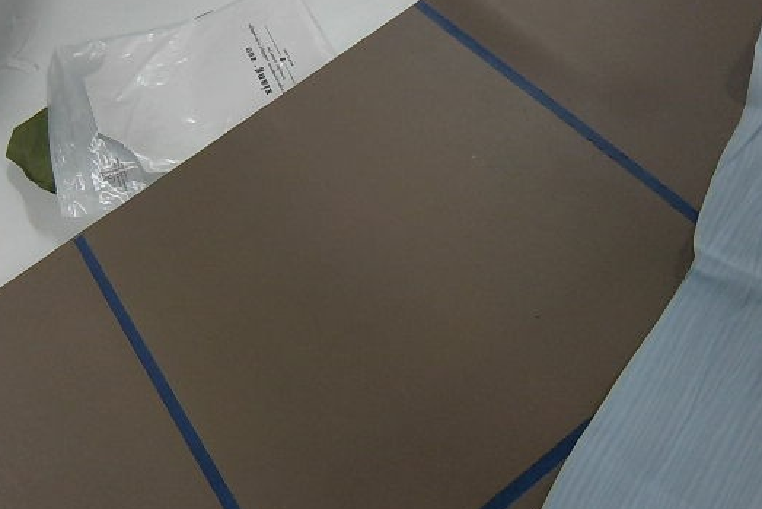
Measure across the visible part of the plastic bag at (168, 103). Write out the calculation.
Real size ≈ 34.2 cm
Edges: (49, 139), (331, 56)
Size in pixels = √((331 − 49)² + (139 − 56)²) = 294 px
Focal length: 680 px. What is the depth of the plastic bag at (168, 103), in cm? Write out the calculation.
Distance from the camera = focal length × real size / size in pixels = 680 × 34.2 / 294 = 79.1 cm
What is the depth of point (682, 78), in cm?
57.5
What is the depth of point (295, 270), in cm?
56.2
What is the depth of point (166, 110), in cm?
81.1
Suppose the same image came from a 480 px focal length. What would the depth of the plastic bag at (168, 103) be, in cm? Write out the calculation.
Distance from the camera = focal length × real size / size in pixels = 480 × 34.2 / 294 = 55.8 cm
